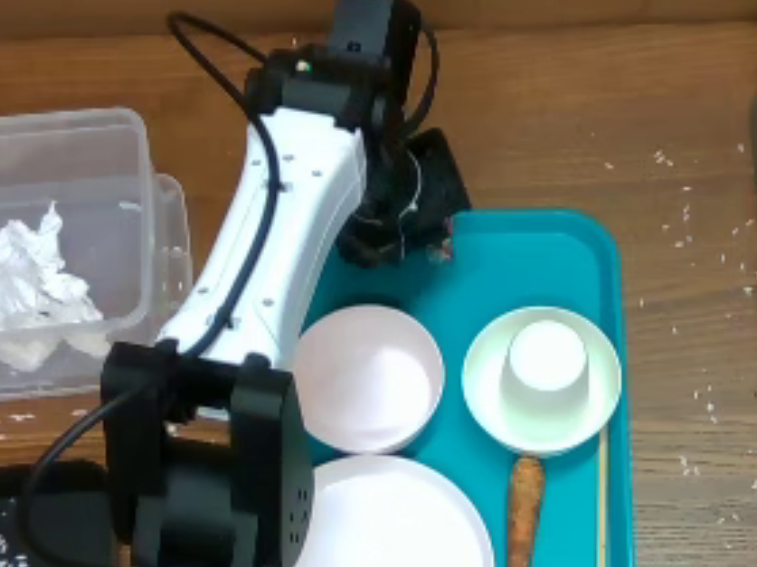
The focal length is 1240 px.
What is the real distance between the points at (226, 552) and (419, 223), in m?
0.34
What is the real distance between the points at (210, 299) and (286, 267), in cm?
4.3
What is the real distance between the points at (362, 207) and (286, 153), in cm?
16.3
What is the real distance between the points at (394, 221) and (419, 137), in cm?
7.0
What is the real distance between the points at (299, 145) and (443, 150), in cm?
22.2
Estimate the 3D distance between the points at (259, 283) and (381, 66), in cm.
17.3
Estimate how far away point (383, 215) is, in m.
0.86
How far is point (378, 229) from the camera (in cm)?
89.3
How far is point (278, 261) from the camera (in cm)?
64.1
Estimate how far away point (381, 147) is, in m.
0.74
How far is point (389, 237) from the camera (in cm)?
89.0
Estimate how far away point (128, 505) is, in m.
0.63
